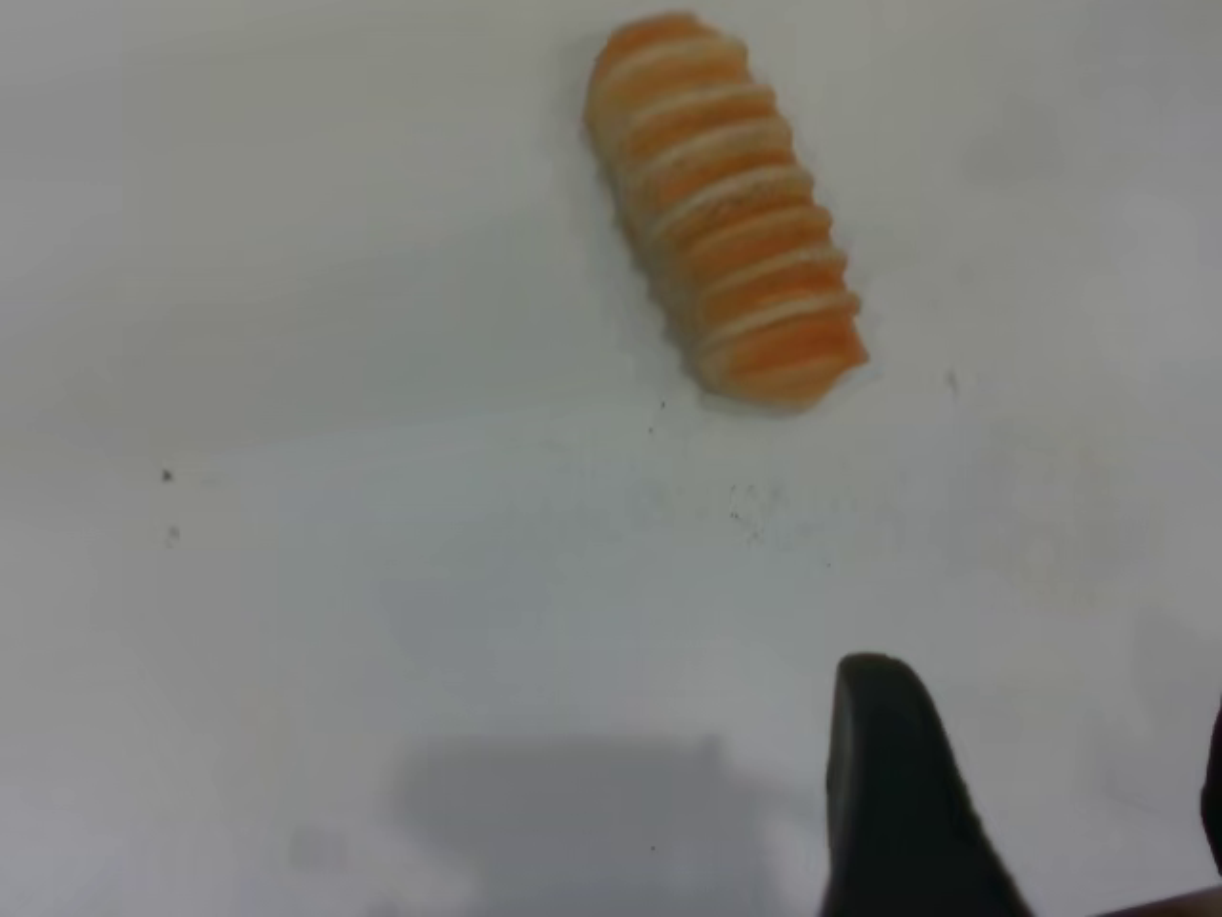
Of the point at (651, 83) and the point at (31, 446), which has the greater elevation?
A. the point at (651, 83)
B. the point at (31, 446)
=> A. the point at (651, 83)
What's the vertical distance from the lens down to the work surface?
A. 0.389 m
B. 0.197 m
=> A. 0.389 m
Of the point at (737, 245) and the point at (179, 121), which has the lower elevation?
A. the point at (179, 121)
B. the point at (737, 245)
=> A. the point at (179, 121)
